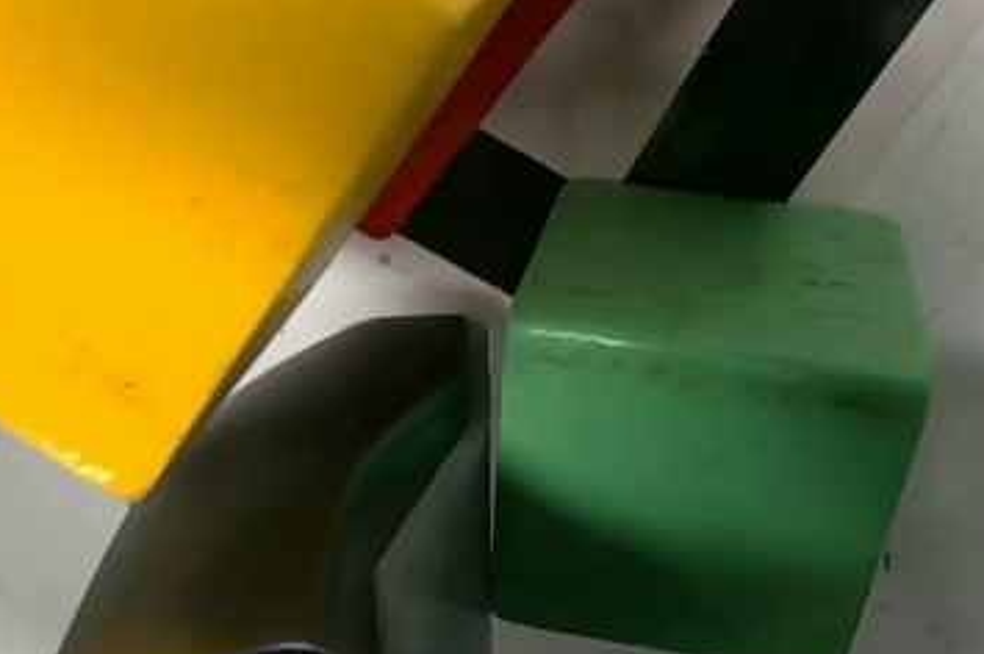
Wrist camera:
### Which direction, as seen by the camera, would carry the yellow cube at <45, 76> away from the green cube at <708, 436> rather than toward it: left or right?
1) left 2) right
1

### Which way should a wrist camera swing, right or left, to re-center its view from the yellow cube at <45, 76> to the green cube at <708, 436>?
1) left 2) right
2

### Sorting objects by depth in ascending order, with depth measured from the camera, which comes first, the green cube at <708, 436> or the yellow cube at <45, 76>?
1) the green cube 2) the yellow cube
2

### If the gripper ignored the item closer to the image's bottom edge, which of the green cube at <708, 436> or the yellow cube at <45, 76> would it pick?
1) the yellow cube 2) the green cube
1

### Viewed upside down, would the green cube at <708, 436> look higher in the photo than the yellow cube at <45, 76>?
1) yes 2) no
1

